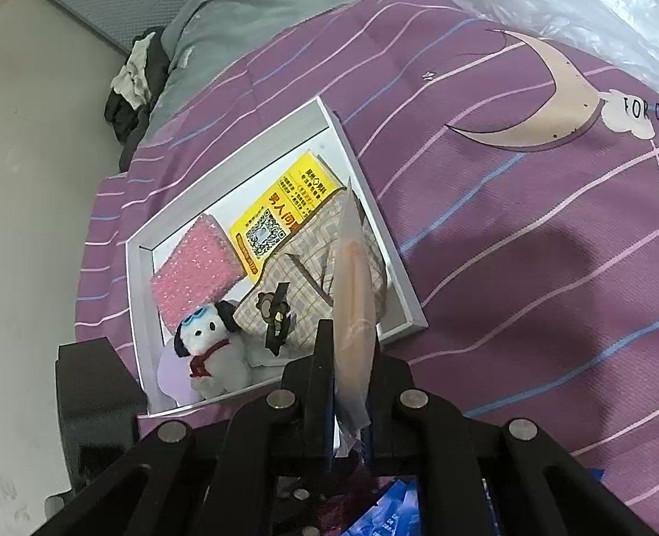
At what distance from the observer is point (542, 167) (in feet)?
0.58

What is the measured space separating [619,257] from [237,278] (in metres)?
0.28

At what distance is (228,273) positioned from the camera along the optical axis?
29.7 centimetres

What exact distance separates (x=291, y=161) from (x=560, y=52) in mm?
242

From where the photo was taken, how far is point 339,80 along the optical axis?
0.937 ft

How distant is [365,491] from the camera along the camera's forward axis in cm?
15.8

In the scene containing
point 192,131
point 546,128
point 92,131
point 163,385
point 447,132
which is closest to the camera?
point 546,128

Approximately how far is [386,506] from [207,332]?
186 mm

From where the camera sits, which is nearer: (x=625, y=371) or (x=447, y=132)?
(x=625, y=371)

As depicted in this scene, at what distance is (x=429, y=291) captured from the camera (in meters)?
0.22

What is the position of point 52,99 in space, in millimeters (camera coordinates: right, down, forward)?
(-642, -363, 557)

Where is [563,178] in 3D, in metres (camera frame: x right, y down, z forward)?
(0.134, -0.049, 0.167)

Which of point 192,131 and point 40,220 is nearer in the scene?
point 192,131

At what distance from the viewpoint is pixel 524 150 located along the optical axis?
18.4cm

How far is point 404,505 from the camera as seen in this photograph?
14.2 centimetres

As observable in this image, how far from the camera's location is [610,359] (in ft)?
0.41

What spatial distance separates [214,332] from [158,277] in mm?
109

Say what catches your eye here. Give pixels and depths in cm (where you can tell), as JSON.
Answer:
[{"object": "purple bedspread", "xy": [539, 220], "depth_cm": 17.1}, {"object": "white box", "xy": [140, 289], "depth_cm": 34.0}, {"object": "flat packet", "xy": [354, 289]}]
